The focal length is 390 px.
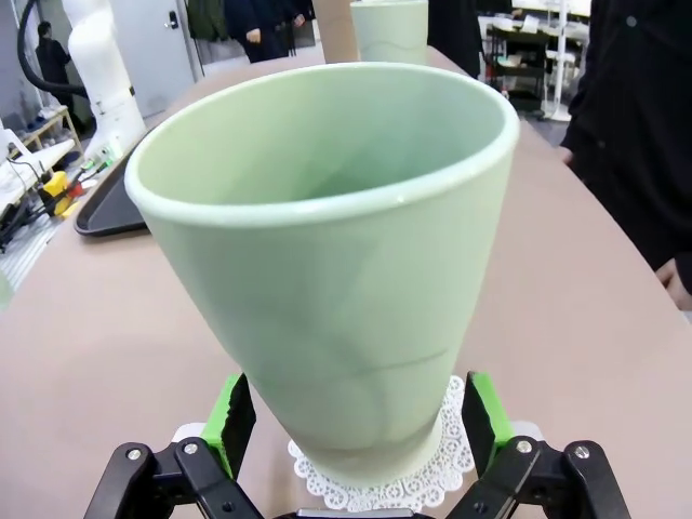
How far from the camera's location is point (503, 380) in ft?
0.651

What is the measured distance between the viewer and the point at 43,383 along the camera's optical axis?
0.224m

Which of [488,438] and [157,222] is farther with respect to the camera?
[488,438]

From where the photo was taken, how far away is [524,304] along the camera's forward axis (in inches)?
9.27

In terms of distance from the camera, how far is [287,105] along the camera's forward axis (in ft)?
0.381

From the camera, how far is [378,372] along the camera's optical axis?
8.5 cm

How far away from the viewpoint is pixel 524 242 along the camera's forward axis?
0.917 ft

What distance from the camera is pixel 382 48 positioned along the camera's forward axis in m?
0.369

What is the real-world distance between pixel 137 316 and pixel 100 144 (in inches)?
29.43

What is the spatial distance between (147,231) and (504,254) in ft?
1.057

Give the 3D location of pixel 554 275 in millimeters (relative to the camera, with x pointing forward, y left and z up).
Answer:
(251, -146, -3)

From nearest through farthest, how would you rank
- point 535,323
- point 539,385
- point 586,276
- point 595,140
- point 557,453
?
point 557,453, point 539,385, point 535,323, point 586,276, point 595,140

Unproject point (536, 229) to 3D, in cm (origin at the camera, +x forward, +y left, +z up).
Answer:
(28.9, -15.2, 3.3)

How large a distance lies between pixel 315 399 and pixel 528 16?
10.392 ft

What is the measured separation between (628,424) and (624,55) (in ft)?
1.617

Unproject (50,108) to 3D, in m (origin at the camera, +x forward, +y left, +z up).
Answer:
(2.507, 2.583, 1.411)

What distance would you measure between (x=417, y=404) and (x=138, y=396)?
0.189m

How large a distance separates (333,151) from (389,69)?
3.4cm

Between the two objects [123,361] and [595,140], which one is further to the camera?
[595,140]

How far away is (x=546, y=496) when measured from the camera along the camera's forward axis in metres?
0.082

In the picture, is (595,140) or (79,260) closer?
(79,260)

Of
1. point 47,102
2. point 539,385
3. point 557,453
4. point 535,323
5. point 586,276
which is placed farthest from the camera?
point 47,102

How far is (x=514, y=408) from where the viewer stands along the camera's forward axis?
0.185 m
